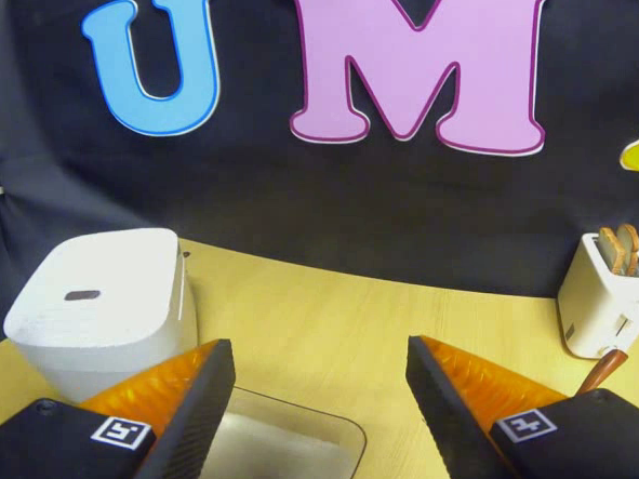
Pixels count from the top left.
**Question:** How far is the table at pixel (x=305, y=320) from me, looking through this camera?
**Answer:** 0.597 meters

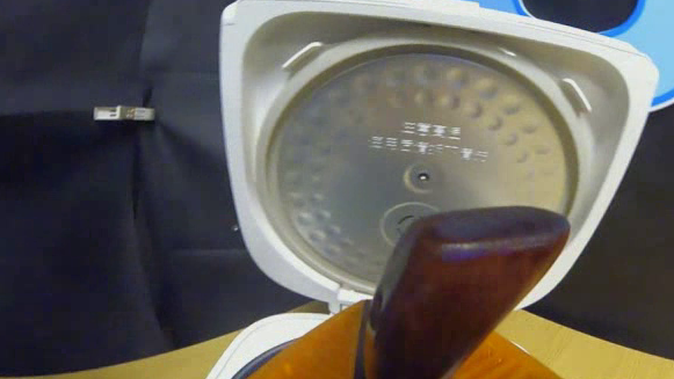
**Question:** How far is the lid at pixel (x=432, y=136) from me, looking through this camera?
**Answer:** 0.185 meters

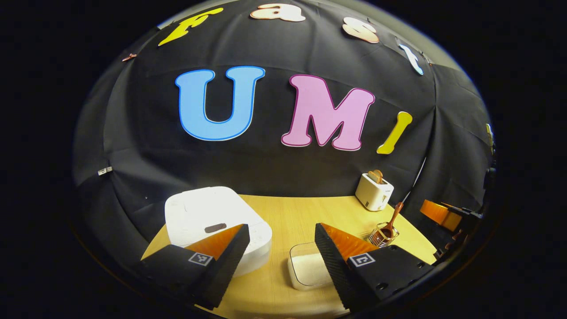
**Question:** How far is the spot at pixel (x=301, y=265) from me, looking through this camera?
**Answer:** 0.322 meters

